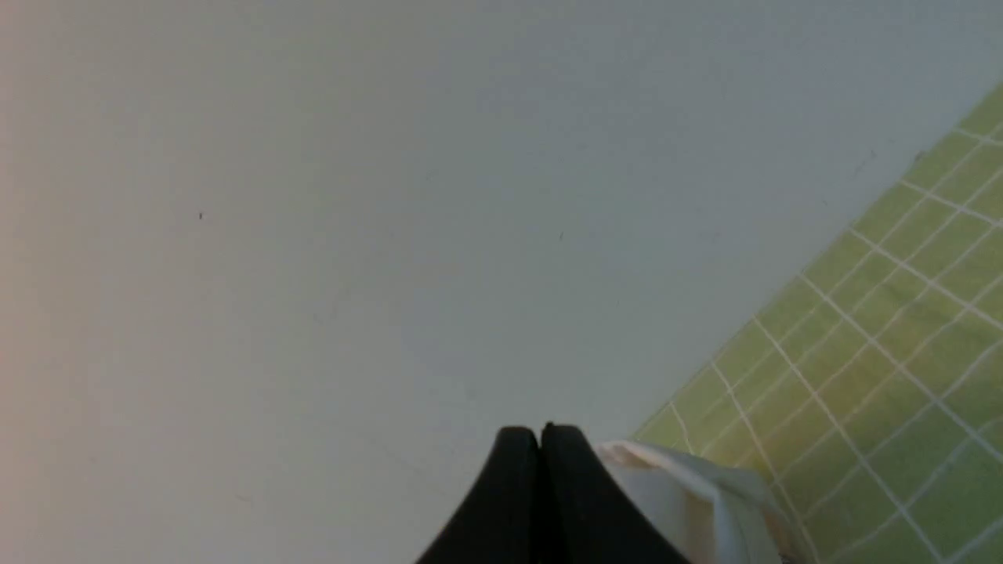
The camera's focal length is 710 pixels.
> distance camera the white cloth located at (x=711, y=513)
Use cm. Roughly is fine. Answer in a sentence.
The estimated depth of the white cloth located at (x=711, y=513) from the camera is 27 centimetres.
